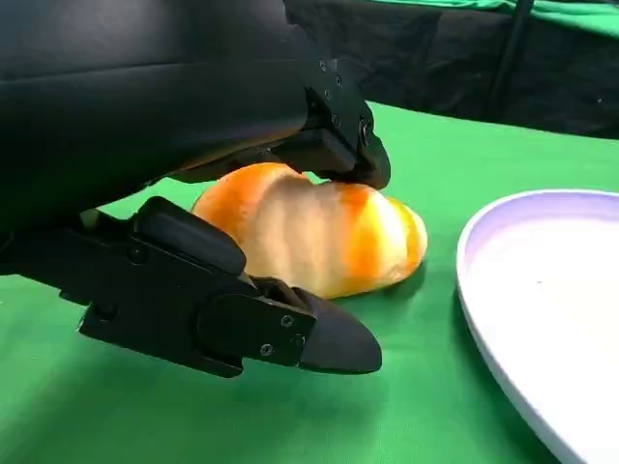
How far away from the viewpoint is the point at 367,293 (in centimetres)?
16.8

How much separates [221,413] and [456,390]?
7.8 cm

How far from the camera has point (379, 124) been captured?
366 millimetres

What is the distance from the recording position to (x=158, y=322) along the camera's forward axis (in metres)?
0.083

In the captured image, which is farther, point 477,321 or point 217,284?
point 477,321

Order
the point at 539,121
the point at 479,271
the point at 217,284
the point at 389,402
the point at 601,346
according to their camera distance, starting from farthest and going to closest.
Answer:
the point at 539,121
the point at 479,271
the point at 601,346
the point at 389,402
the point at 217,284

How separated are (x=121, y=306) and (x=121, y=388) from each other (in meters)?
0.061

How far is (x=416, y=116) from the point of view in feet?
1.294

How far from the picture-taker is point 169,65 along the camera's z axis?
0.062 meters

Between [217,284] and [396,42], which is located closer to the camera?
[217,284]

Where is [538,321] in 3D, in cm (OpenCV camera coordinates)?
(9.2, 3.7, 15.6)

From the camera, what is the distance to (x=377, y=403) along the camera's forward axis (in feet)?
0.408

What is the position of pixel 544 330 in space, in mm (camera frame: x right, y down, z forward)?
(92, 39, 152)

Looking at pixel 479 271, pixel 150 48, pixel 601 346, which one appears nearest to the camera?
pixel 150 48

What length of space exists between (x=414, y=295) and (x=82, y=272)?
13.2 centimetres

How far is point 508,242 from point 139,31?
18.8cm

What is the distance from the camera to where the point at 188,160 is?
0.069 metres

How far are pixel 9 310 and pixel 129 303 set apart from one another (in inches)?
4.26

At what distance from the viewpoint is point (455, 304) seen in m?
0.166

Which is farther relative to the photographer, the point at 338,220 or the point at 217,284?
the point at 338,220

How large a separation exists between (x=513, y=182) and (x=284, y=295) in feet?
0.777

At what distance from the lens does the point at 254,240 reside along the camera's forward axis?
0.134 metres

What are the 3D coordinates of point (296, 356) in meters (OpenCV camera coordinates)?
(-0.005, 0.031, 0.096)
